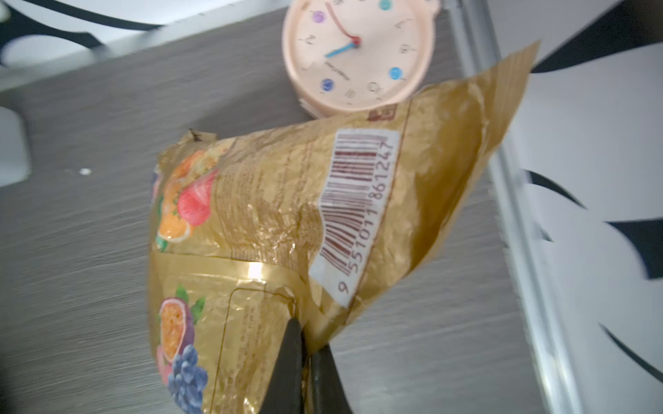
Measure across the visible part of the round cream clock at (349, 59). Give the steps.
Real size ≈ 12.4 cm
Edge pixels: (283, 59), (430, 59)
Size in pixels = 430 - 283 = 147 px
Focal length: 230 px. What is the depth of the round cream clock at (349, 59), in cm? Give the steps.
Distance = focal length * real size / size in pixels = 230 * 12.4 / 147 = 19.4 cm
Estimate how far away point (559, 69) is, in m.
0.199
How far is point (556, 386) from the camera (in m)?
0.212
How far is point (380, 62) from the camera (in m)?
0.201
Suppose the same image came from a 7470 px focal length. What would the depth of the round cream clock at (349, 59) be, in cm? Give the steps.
Distance = focal length * real size / size in pixels = 7470 * 12.4 / 147 = 630.1 cm
